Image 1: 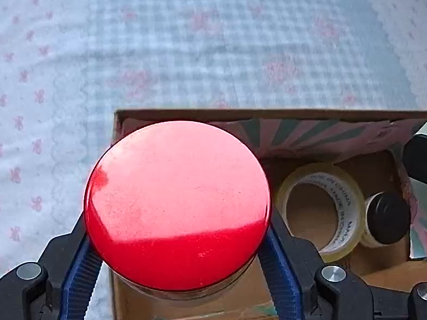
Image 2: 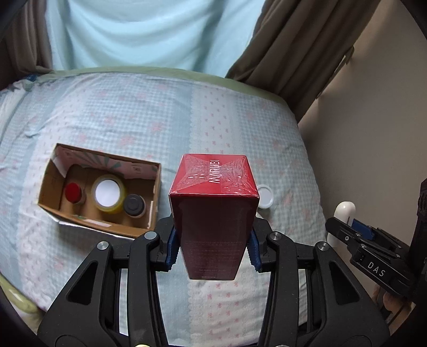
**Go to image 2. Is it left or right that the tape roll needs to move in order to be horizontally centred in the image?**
right

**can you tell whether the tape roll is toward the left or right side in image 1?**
right

